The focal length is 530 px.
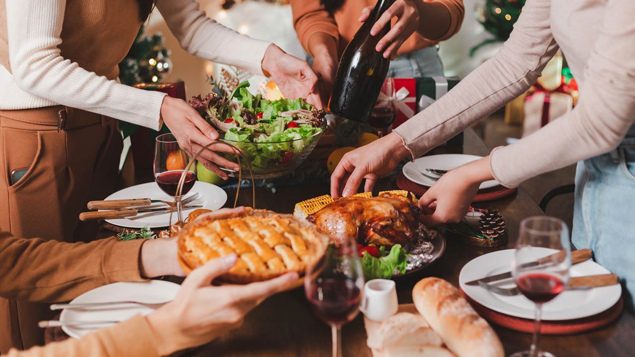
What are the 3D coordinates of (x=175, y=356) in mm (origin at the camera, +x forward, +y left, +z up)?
(911, 243, -304)

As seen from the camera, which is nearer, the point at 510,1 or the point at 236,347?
the point at 236,347

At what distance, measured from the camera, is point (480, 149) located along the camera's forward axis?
2146mm

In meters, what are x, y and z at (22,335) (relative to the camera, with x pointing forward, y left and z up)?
(1.63, 0.90, -0.48)

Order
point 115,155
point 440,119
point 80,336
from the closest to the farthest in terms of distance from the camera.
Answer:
point 80,336 < point 440,119 < point 115,155

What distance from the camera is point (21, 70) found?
60.4 inches

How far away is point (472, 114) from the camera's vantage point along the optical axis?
1491 mm

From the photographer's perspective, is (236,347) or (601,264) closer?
(236,347)

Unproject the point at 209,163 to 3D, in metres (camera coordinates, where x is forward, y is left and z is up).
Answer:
(1.63, 0.33, 0.04)

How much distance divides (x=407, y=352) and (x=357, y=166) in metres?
0.69

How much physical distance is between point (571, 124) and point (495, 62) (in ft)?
1.67

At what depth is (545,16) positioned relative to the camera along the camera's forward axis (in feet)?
4.34

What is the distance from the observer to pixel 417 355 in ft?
2.84

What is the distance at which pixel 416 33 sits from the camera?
269 centimetres

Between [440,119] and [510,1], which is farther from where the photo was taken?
[510,1]

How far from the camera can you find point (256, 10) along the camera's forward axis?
4.96 metres

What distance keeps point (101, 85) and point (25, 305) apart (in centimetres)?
71

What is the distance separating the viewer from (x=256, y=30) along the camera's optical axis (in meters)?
5.00

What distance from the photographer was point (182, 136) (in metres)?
1.59

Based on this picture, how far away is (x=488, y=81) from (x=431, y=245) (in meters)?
0.53

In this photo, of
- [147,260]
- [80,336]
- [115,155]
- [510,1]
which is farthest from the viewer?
[510,1]

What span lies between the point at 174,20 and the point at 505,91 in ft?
4.53

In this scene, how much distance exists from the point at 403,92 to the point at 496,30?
3381 mm
